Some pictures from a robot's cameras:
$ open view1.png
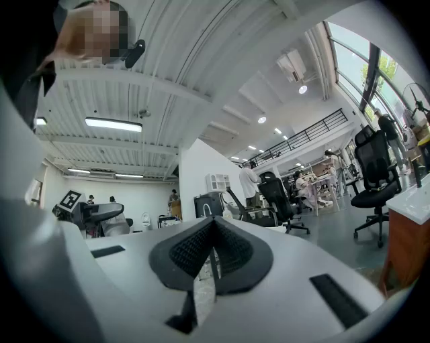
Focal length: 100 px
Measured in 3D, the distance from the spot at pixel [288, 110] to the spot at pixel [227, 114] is 3.92 m.
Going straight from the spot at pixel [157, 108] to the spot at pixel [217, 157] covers 3.22 m.
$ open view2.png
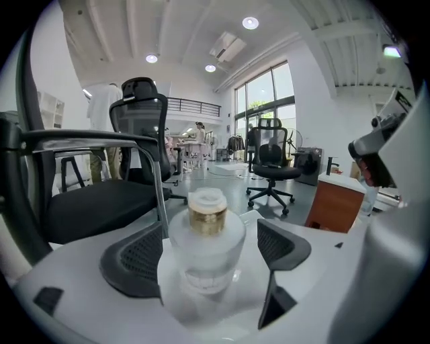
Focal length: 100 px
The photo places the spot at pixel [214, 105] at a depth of 5.52 m.
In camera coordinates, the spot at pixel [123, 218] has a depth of 0.22 m.
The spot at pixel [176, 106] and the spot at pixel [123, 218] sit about 6.01 m from each other.
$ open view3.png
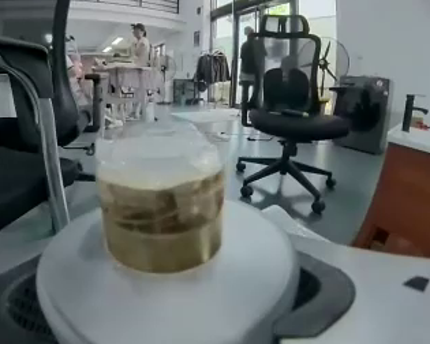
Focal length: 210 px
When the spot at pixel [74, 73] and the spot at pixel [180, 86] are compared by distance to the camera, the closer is the spot at pixel [74, 73].
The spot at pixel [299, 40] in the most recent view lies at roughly 1.23 m from the camera.
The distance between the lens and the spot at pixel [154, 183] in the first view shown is 4.83 m.
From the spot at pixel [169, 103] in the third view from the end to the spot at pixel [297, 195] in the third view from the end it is 3.85 m.
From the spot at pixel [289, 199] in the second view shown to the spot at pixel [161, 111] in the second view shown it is 1.78 m.
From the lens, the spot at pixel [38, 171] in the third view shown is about 0.28 m away.
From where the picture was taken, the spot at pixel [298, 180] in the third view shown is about 1.24 m away.
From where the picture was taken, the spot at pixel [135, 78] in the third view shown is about 1.77 m away.
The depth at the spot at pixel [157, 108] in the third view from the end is 1.60 m.
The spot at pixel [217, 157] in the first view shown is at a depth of 4.54 m.
